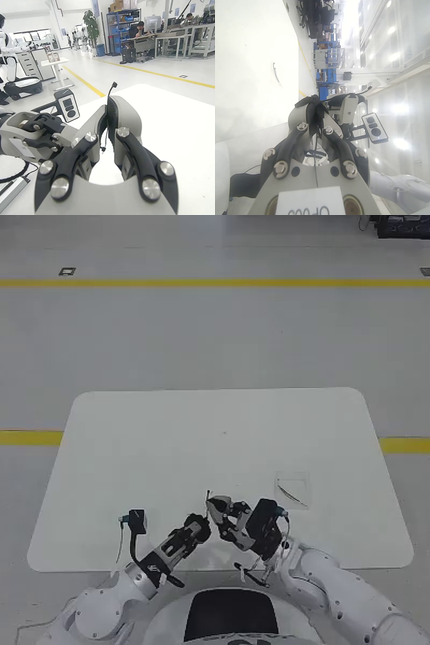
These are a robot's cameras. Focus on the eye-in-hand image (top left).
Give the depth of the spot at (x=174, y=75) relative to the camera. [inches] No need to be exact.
approx. 103 inches
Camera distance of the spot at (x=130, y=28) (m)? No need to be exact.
approx. 4.23 meters
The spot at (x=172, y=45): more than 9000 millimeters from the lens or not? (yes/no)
no
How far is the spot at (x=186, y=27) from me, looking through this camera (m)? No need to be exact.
approx. 3.30 meters
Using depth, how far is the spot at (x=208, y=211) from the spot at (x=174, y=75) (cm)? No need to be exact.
approx. 286 centimeters
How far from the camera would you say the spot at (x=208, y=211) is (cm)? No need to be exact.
approx. 24 centimeters
